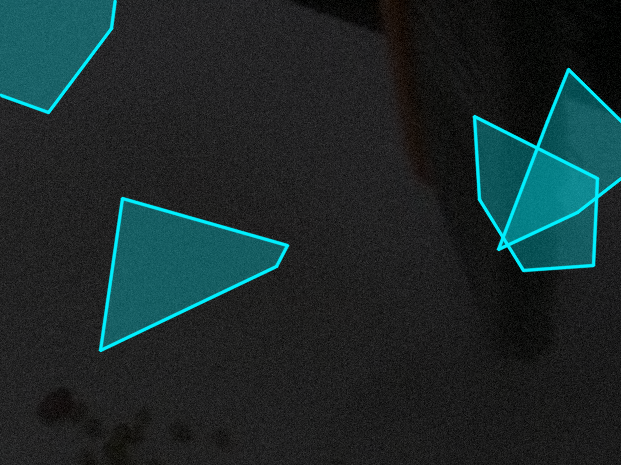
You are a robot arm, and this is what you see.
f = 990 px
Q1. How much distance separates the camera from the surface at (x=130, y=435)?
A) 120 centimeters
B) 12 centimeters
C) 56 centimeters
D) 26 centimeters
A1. D)

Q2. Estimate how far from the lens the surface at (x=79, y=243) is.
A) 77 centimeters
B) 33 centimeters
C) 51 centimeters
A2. B)

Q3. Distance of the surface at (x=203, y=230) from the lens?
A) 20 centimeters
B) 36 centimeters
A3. B)

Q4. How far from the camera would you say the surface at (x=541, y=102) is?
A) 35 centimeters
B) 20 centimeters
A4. B)

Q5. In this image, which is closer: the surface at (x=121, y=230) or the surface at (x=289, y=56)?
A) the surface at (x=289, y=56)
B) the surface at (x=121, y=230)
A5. B)

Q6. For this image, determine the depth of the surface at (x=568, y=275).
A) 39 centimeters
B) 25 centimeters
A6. A)

